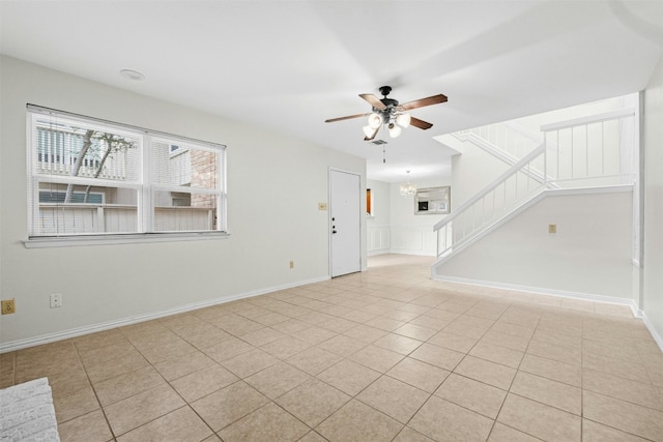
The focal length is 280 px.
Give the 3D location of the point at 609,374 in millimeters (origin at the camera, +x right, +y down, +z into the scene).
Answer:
(2003, 1104, 2031)

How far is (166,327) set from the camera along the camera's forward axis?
9.76 feet

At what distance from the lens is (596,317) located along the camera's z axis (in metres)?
3.20

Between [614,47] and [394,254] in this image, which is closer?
[614,47]

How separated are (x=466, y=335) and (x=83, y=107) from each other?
14.4 ft

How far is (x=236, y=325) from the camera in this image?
3.02 meters

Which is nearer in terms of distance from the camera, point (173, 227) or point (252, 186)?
point (173, 227)

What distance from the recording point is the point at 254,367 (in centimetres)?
215

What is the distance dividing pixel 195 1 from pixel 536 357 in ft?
11.9

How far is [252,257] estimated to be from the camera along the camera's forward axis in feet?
13.7

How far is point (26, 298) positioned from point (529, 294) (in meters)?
5.92

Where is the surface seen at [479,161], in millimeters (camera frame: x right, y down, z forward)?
(3000, -1200, 5734)

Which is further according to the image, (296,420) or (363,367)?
(363,367)

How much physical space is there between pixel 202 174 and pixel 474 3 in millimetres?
3342

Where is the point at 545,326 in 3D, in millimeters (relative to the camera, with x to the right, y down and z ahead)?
(2233, 1103, 2945)

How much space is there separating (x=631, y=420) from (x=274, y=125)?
442cm

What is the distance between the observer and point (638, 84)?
117 inches

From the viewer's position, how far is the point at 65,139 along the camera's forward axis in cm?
274

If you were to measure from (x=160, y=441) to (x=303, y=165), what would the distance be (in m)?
4.09

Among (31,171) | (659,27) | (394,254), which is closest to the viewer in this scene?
(659,27)

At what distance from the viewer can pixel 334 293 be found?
4.32 metres

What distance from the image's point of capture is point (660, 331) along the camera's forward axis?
2441 mm

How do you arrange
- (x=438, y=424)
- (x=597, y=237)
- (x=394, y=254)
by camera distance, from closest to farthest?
(x=438, y=424) < (x=597, y=237) < (x=394, y=254)
